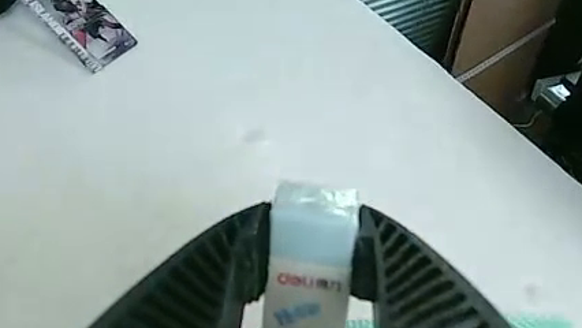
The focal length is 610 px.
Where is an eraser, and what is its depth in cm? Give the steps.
Location: (306, 327)
Opposite edges: (263, 315), (346, 322)
Size in pixels = √((346 − 263)² + (322 − 315)²) = 83 px
Real size ≈ 1.9 cm
Distance = focal length × real size ÷ size in pixels = 610 × 1.9 ÷ 83 = 14.0 cm
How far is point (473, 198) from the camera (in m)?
0.49
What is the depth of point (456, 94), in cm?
57.4
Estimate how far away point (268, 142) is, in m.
0.48
